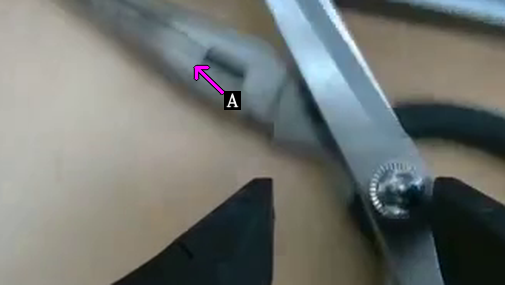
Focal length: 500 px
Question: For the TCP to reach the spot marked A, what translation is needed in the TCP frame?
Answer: Left 37 millimetres, up 27 millimetres, forward 15 millimetres.

